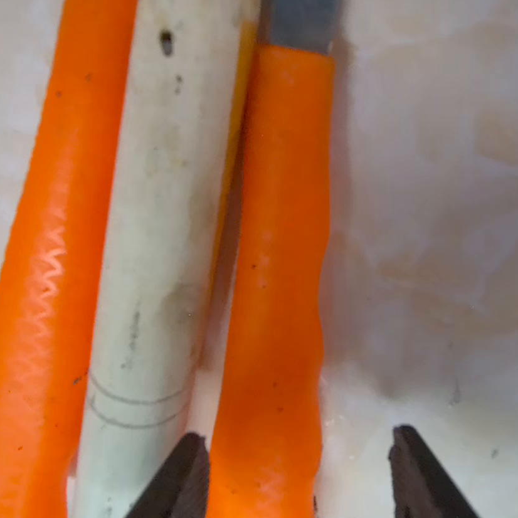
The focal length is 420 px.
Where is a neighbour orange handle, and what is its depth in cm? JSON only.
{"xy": [266, 450], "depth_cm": 9.4}
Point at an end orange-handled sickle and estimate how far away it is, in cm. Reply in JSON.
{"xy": [23, 406], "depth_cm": 9.8}
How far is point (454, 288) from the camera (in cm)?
9.6
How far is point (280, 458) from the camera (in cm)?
9.5
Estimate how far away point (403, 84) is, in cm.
8.5
